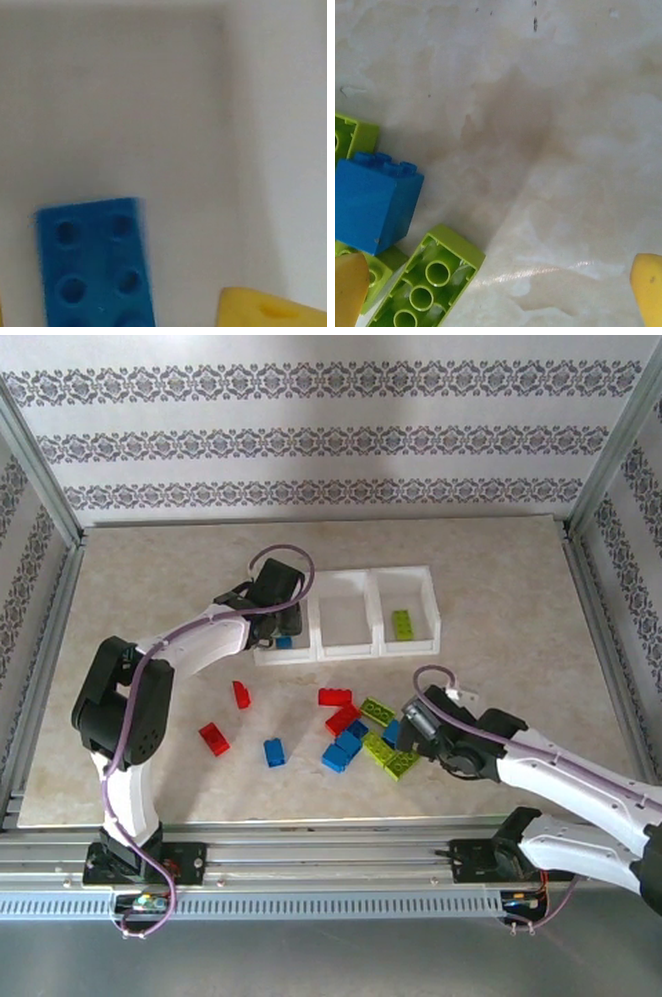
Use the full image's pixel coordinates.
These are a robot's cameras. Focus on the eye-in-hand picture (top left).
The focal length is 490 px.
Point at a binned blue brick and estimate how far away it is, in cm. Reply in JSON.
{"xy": [96, 287], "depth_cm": 14.3}
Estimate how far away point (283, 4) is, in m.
0.14
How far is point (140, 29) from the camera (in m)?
0.18
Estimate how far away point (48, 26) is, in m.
0.18
